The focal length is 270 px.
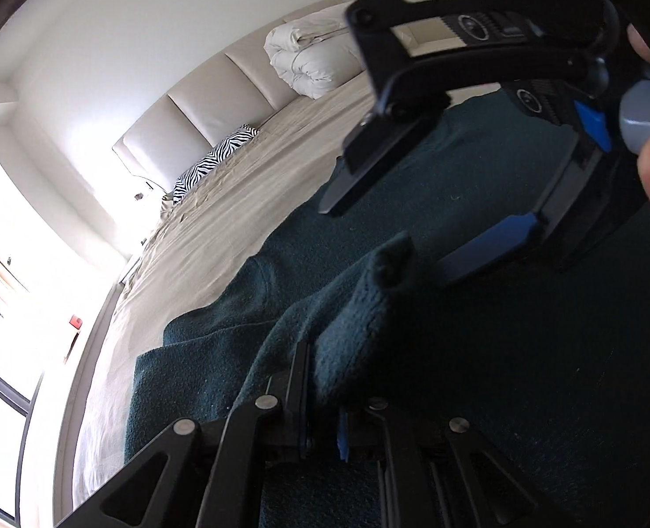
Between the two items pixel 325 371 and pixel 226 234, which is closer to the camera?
pixel 325 371

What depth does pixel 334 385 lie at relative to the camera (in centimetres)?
9.0

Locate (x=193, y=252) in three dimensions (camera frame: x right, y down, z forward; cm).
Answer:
(-23.1, -2.3, 43.5)

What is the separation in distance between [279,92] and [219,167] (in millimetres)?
745

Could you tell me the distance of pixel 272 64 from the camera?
1.23 metres

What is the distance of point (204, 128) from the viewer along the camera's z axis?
1503 millimetres

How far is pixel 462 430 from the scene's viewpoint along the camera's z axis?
6.4 cm

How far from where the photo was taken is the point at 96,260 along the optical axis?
1.59 meters

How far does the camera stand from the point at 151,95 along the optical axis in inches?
53.96

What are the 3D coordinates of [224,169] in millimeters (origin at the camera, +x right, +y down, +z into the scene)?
(-411, -393, 1007)

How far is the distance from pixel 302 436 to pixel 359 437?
17 millimetres

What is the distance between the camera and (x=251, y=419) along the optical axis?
0.225ft

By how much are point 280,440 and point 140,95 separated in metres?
2.26

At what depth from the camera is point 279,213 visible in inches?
12.49

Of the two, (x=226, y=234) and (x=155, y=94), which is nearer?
(x=226, y=234)

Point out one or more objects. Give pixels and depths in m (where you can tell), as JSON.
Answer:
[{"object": "bed", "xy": [238, 205]}, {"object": "headboard", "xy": [212, 104], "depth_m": 1.433}, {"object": "dark teal sweater", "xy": [514, 328]}, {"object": "folded white duvet", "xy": [312, 60], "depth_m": 0.950}, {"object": "zebra-striped pillow", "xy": [213, 161], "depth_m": 1.354}]

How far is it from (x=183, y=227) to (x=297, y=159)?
1.384ft

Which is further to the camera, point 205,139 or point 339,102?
point 205,139
